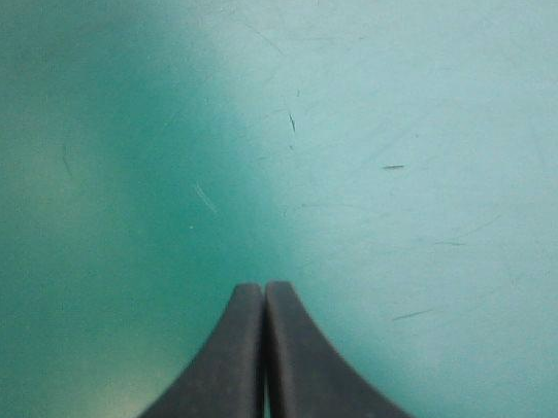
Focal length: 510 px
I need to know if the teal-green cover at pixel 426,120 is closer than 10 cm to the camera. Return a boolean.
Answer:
False
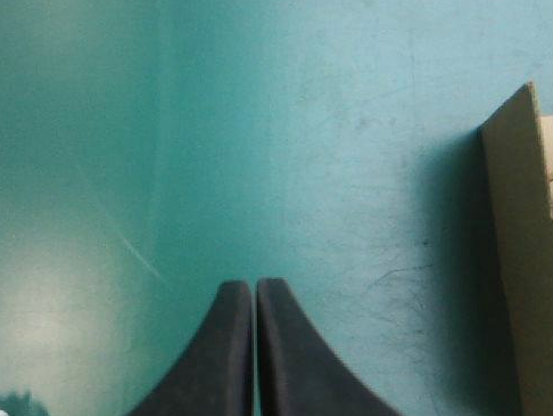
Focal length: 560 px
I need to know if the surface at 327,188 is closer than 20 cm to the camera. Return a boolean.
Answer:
False
